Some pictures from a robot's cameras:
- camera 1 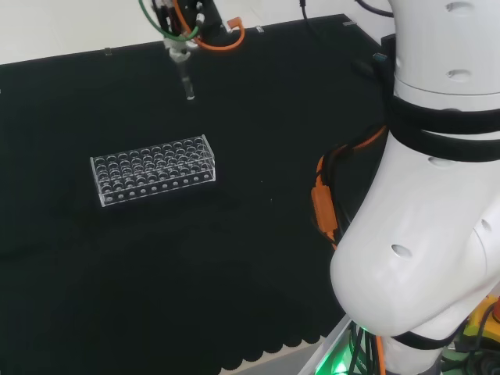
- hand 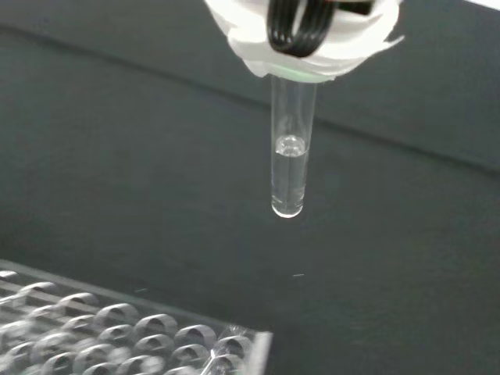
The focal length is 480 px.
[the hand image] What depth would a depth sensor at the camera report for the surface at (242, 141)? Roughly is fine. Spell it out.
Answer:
Forty-nine centimetres
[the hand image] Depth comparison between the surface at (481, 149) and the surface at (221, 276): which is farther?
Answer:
The surface at (481, 149)
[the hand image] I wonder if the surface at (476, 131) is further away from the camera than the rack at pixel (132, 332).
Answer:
Yes
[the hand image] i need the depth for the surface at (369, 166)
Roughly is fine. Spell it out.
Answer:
Fifty centimetres
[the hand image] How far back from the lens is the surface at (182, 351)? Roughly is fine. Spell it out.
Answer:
Thirty-four centimetres
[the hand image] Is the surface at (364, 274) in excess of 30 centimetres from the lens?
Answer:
Yes
